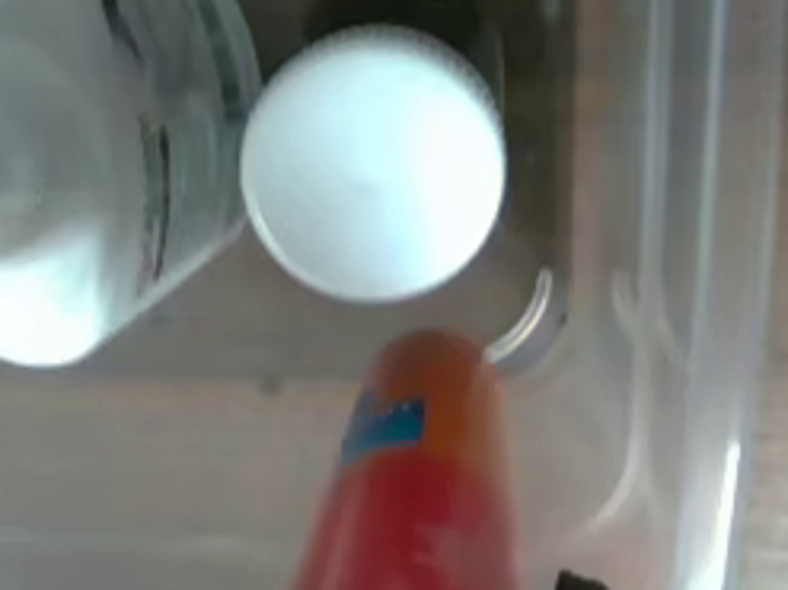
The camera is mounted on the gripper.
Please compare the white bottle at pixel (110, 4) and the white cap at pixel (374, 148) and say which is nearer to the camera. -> The white cap
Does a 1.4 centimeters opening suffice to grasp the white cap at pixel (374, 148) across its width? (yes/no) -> No
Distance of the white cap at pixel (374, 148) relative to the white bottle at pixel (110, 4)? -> 1.9 inches
